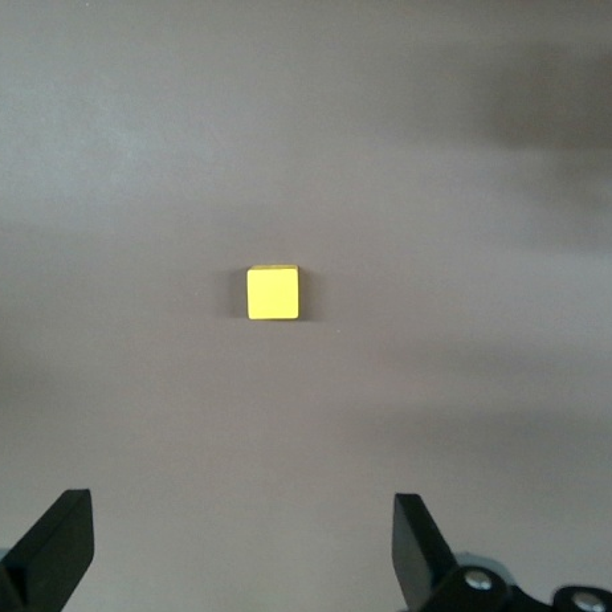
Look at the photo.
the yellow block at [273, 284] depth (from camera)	506 millimetres
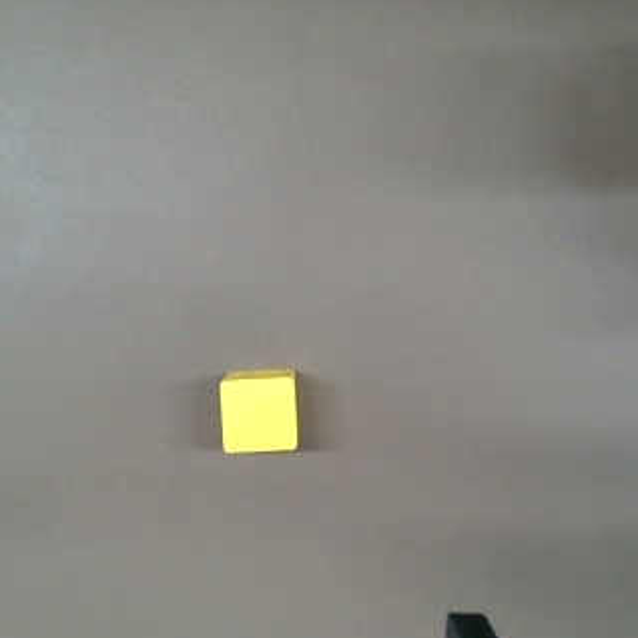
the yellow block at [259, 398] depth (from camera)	518 millimetres
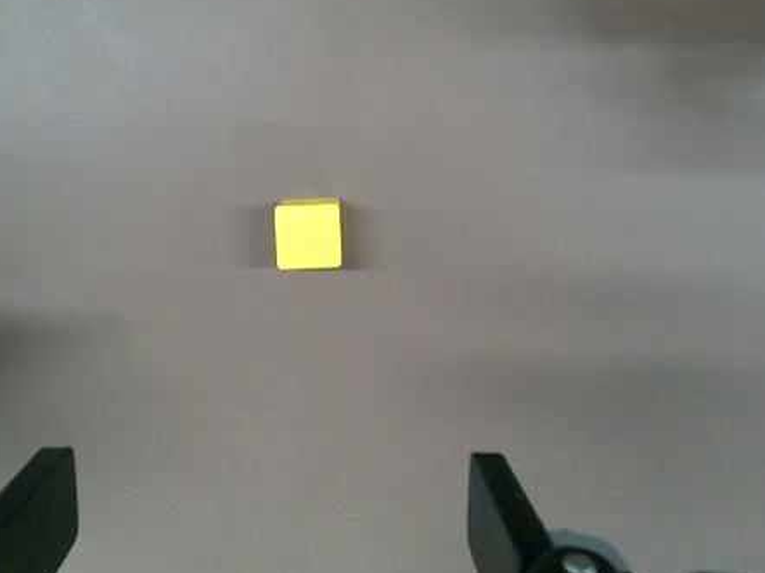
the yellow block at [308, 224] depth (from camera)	514 millimetres
